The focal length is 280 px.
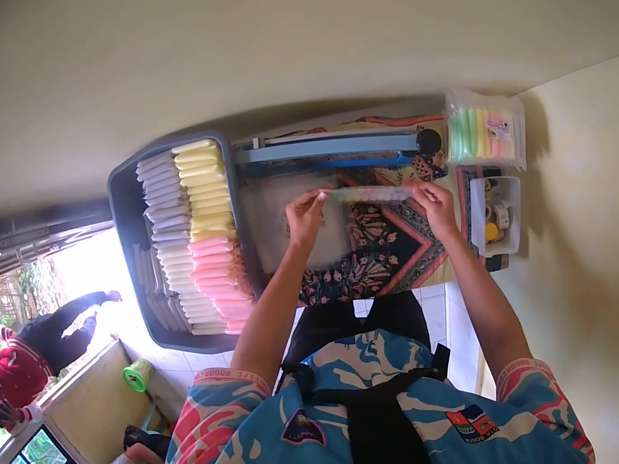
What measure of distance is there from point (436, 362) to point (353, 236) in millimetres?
363

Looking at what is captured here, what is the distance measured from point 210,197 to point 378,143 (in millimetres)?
358

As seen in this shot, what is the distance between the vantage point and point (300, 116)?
0.638 m

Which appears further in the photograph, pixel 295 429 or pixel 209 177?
pixel 209 177

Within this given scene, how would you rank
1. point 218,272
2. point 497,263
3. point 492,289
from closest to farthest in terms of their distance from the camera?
point 492,289
point 218,272
point 497,263

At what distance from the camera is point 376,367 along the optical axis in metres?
0.385

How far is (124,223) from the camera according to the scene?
59.6cm

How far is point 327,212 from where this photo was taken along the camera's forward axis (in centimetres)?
68.4

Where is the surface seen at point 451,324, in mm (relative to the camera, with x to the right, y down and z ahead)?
(818, 540, 1414)

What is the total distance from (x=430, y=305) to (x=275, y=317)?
48.57 inches

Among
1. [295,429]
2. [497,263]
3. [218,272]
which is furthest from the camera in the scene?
[497,263]

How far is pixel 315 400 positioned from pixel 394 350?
0.729 feet

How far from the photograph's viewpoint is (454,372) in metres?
1.378

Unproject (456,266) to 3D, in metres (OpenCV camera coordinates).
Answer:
(0.273, 0.064, 0.467)

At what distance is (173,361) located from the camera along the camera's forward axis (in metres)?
1.658

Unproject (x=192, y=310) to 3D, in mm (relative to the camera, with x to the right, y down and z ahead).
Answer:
(-301, 197, 651)

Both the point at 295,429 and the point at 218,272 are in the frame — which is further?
the point at 218,272

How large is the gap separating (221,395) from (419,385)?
0.846ft

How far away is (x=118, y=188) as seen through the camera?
0.577 meters

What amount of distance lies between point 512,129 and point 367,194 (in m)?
0.370

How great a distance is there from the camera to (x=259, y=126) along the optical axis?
0.645 metres

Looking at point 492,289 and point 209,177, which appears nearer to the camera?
point 492,289

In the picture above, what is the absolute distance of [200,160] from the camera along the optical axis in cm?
54.8
